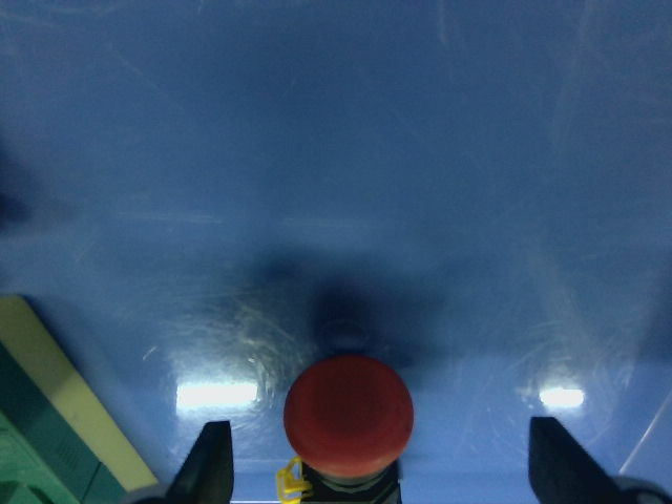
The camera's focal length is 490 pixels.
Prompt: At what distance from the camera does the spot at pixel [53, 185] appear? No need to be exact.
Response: Close to 0.12 m.

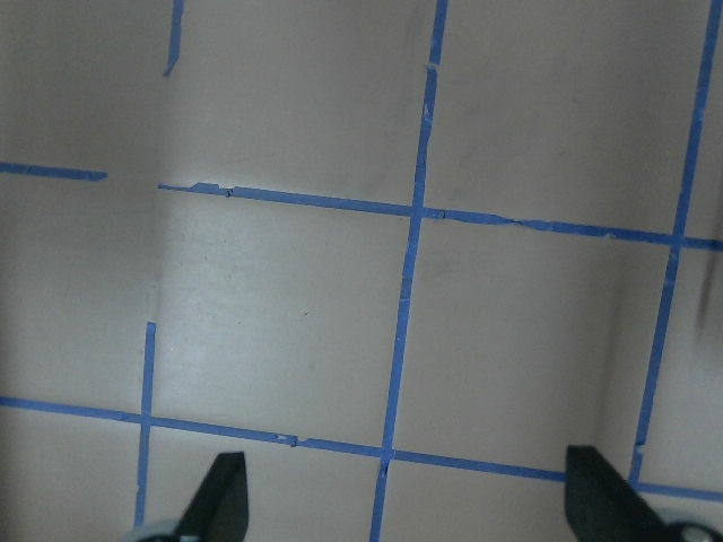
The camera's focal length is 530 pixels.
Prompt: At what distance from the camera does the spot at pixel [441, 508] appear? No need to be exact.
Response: Close to 0.52 m.

